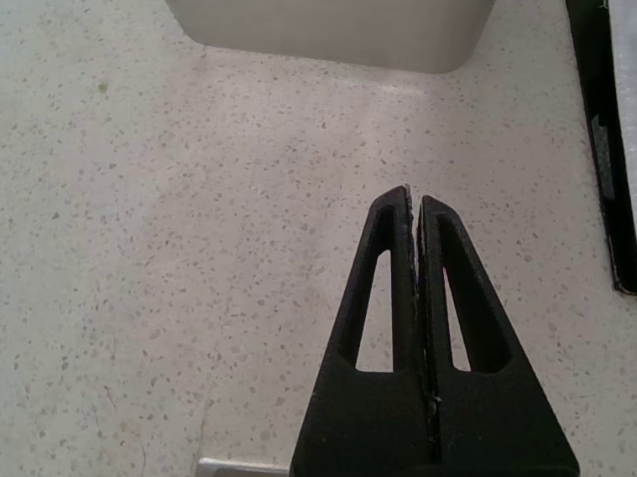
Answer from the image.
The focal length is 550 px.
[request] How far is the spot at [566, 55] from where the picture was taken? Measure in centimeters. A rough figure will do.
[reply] 34 cm
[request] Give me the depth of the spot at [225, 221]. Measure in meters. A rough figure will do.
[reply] 0.30 m
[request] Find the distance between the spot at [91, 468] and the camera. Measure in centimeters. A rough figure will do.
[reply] 25 cm
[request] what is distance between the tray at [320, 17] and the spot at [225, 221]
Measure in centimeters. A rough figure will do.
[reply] 13 cm
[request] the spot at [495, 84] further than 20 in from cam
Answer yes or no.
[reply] no
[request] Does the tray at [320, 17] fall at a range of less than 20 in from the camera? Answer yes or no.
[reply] yes
